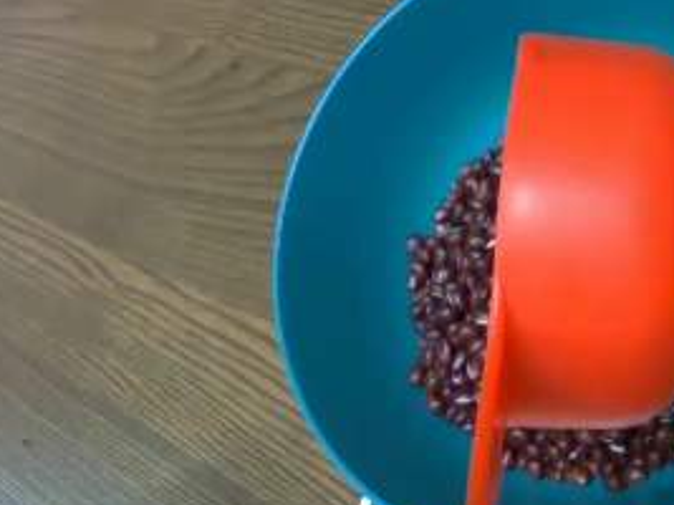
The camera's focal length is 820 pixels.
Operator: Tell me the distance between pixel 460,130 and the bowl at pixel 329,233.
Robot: Approx. 5.8 centimetres
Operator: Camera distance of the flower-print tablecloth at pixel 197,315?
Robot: This image doesn't seem to have a flower-print tablecloth in it.
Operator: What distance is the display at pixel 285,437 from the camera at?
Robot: The camera can't see the display from here.
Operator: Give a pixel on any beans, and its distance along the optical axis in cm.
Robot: 448,347, 26.0 centimetres
